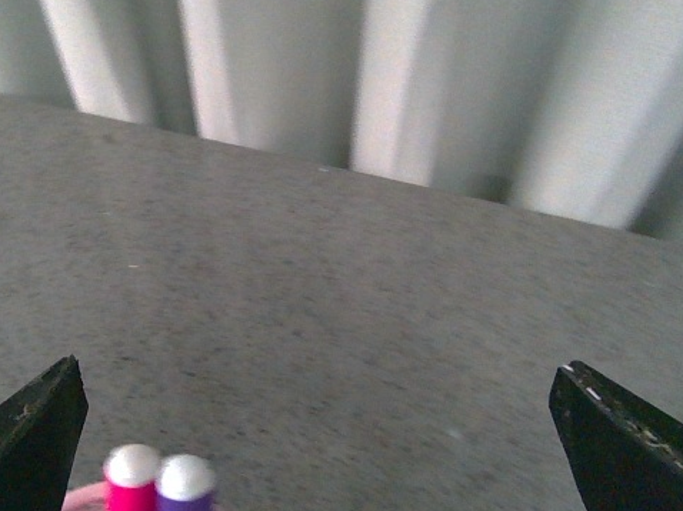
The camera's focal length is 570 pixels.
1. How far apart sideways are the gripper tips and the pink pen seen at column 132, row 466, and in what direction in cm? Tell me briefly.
4.3 centimetres left or so.
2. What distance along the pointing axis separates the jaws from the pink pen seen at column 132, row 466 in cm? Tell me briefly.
The pink pen seen at column 132, row 466: 2.7 centimetres.
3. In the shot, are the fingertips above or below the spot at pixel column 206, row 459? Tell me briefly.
The fingertips appear above the spot at pixel column 206, row 459 in the shot.
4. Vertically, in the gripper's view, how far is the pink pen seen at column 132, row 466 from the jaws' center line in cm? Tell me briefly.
Offset is 5.7 centimetres down.
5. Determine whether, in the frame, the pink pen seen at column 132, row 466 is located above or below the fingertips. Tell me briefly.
In the frame, the pink pen seen at column 132, row 466 is below the fingertips.
